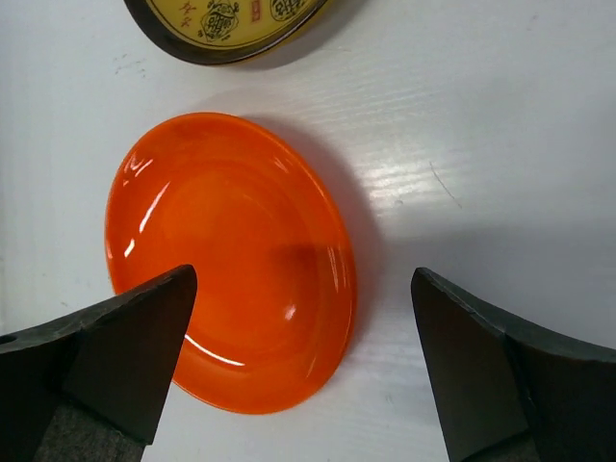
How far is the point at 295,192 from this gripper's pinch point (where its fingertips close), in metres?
0.041

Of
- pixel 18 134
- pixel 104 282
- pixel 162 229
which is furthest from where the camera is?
pixel 18 134

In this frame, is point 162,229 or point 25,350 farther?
point 162,229

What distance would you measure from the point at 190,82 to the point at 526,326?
0.191 meters

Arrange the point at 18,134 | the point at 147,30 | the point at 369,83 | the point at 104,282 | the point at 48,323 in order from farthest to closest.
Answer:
1. the point at 18,134
2. the point at 104,282
3. the point at 147,30
4. the point at 369,83
5. the point at 48,323

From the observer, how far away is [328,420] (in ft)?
0.613

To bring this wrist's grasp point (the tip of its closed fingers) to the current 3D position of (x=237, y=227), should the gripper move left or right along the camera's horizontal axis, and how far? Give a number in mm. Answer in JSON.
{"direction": "left", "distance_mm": 34}

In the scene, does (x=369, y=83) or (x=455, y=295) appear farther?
(x=369, y=83)

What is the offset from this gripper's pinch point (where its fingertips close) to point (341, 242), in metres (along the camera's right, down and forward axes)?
(0.016, -0.013, 0.010)

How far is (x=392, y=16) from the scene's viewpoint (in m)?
0.150

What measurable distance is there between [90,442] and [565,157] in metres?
0.162

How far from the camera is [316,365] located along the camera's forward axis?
0.171 meters

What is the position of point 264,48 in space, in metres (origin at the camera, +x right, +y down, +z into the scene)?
(-0.022, -0.077, 0.161)

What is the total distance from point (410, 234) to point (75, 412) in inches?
4.92

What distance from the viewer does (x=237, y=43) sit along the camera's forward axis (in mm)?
172

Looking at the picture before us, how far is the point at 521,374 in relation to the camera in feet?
0.229

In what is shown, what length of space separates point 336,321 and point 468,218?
0.070 m

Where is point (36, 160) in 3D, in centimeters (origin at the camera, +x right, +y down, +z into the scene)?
(-20.5, -5.0, 27.3)

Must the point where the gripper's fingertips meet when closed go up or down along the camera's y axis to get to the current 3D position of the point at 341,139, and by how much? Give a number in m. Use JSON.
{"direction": "up", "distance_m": 0.058}

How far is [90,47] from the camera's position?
232 millimetres

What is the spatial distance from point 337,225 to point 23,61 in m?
0.269

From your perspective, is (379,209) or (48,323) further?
(379,209)

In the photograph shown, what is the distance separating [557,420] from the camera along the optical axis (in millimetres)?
60

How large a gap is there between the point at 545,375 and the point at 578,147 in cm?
9.8

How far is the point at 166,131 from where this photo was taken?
189 mm

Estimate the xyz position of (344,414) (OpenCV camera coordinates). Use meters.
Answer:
(0.013, 0.090, 0.182)

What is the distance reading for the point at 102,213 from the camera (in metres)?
0.246
